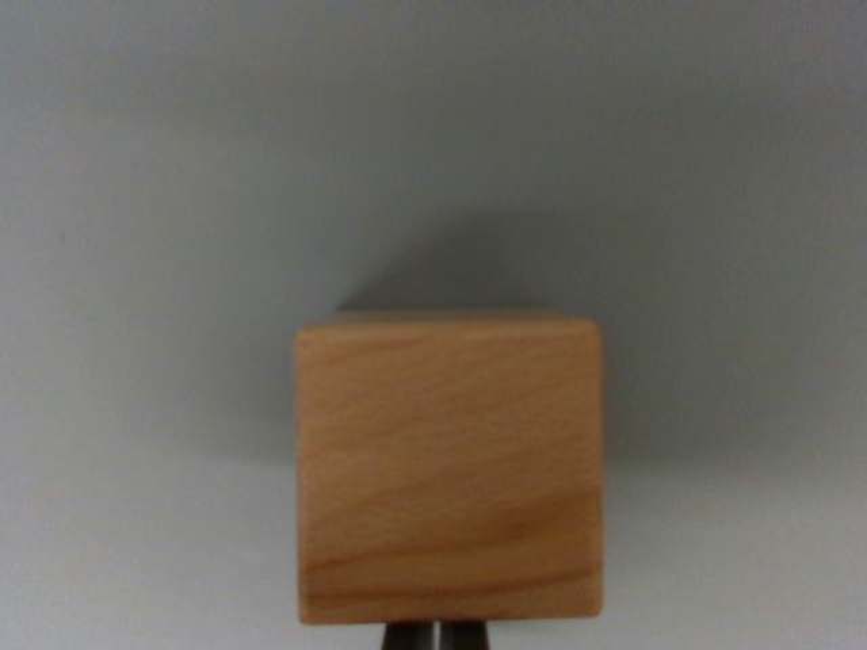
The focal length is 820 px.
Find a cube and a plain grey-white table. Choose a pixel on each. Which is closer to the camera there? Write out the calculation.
Cube: at (449, 469), depth ≈ 11.6 cm
Plain grey-white table: at (163, 161), depth ≈ 15.5 cm
Comparison: 11.6 < 15.5
Answer: cube
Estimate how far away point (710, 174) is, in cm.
15.7
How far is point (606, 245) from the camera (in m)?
0.158
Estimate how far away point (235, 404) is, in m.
0.159
